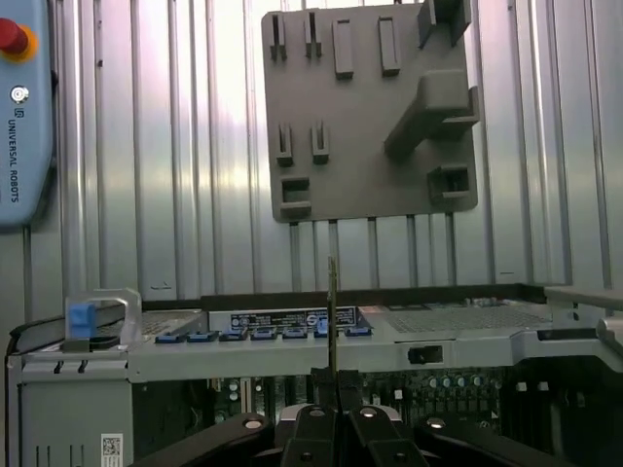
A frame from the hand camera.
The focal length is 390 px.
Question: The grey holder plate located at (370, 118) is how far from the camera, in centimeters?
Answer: 39.0 centimeters

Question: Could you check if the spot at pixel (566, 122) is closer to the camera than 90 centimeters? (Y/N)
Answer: Y

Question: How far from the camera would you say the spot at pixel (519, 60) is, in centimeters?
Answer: 40.0 centimeters

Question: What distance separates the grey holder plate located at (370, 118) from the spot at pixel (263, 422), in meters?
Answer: 0.339 meters

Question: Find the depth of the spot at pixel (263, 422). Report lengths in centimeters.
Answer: 10.9 centimeters

